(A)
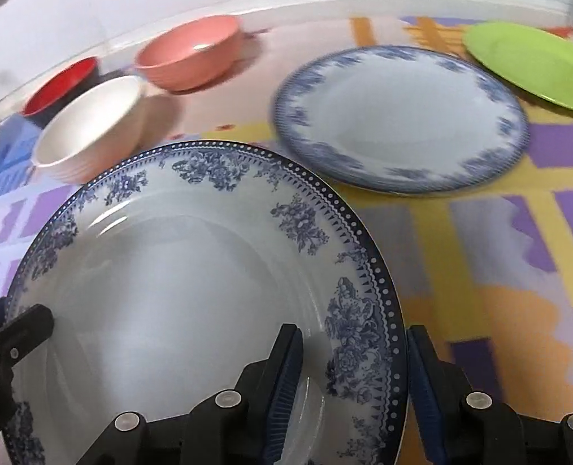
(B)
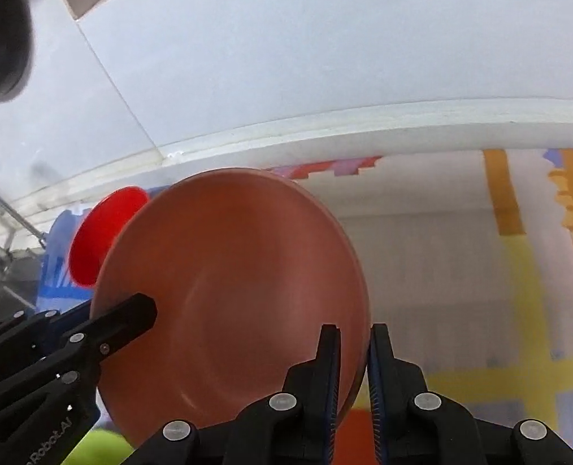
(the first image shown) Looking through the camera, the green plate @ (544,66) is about 28.7 cm away.
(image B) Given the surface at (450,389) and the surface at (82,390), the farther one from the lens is the surface at (450,389).
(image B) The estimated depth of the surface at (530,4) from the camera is 17.6 cm.
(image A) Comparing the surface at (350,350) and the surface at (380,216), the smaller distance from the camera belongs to the surface at (350,350).
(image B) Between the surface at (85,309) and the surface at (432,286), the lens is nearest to the surface at (85,309).
